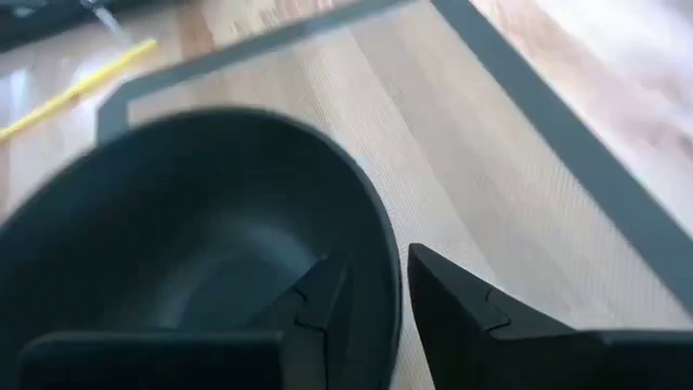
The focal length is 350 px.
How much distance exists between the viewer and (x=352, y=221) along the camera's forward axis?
0.440ft

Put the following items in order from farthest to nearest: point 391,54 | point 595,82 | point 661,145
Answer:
1. point 391,54
2. point 595,82
3. point 661,145

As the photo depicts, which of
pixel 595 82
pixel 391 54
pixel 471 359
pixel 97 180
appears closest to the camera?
pixel 471 359

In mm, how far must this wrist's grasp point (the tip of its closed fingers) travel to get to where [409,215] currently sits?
78

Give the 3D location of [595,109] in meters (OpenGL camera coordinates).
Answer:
(0.139, 0.050, -0.197)

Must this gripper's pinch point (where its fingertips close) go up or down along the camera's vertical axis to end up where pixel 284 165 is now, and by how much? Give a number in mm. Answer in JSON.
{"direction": "up", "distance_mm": 32}

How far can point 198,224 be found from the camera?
161 mm

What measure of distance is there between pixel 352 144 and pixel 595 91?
14.4 centimetres

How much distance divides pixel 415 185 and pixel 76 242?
0.155m

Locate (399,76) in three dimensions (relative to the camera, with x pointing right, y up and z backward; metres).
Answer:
(0.033, 0.080, -0.231)

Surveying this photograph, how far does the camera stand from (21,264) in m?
0.121

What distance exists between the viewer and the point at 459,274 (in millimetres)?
82

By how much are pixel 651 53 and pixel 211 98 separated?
0.924ft

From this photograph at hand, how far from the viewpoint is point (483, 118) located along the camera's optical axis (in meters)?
0.206

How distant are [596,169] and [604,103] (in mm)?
46

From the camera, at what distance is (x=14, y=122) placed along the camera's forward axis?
0.883 ft

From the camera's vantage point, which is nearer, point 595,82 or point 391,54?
point 595,82

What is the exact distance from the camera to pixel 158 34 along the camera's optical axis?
297mm

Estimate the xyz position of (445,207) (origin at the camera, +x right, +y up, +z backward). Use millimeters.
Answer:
(50, -5, -183)

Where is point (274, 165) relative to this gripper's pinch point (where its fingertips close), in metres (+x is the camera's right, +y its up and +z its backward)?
(-0.042, 0.032, -0.041)

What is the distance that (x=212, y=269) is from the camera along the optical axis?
0.163 meters

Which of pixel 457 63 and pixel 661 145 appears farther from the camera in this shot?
pixel 457 63

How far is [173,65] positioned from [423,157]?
210mm

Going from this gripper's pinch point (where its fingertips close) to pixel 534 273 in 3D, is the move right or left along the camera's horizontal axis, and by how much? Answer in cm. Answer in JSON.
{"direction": "right", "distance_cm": 7.5}

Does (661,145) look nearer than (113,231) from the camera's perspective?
No

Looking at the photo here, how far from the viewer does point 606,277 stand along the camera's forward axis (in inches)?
6.11

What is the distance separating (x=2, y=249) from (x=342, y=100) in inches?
6.99
